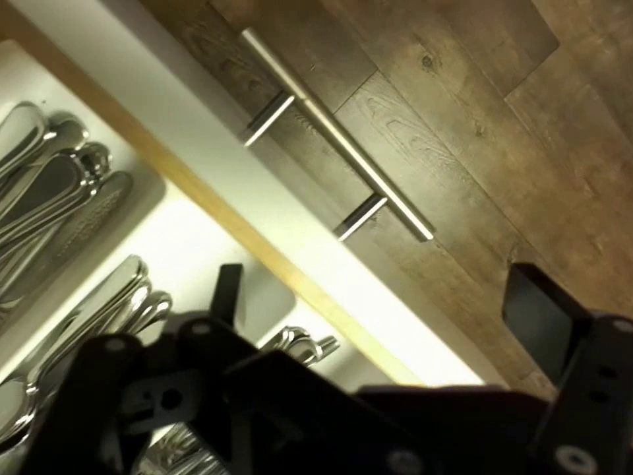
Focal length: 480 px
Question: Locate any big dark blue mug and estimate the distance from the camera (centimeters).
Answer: I can't spot any big dark blue mug.

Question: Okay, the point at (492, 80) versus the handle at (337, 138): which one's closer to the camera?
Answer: The handle at (337, 138).

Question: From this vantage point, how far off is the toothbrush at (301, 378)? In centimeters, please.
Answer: I don't see the toothbrush anywhere in the frame.

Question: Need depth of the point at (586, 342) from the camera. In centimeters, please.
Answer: 11.2 centimeters.

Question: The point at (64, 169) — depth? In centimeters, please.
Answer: 27.4 centimeters.

